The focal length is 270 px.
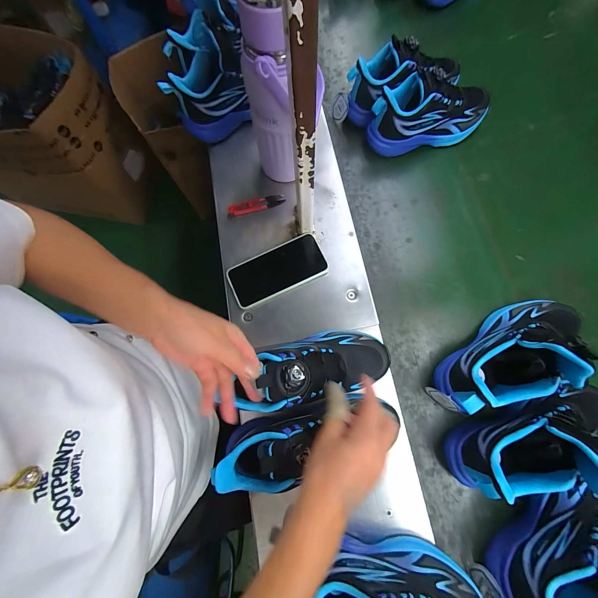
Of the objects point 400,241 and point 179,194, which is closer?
point 400,241

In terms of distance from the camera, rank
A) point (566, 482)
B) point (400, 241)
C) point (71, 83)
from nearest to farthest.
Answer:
point (566, 482)
point (400, 241)
point (71, 83)

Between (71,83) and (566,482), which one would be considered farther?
(71,83)

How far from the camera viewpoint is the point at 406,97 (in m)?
0.488

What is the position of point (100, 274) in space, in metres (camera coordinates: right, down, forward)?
(-0.192, -0.024, 0.262)

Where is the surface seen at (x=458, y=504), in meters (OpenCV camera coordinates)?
(0.231, 0.297, 0.391)

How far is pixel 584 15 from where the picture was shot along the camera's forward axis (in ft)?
1.998

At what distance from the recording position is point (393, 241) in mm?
488

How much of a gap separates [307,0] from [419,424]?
1.588 ft

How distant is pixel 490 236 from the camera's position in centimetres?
48.0

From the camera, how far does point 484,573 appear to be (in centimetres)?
35.1

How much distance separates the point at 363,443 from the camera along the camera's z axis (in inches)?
9.73

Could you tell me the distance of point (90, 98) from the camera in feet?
3.002

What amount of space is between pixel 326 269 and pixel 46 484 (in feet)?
1.245

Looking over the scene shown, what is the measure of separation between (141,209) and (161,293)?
120.8 centimetres

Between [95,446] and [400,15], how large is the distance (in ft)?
3.220

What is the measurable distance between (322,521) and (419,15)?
97.8 cm

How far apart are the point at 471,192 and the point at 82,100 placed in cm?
121.0

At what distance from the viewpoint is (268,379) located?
304 mm

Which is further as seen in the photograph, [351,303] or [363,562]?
[351,303]

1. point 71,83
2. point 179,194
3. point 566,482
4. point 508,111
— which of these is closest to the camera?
point 566,482

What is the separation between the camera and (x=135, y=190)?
1.193 metres

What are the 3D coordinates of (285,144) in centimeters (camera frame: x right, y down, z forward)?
(-2.1, -23.5, 41.0)
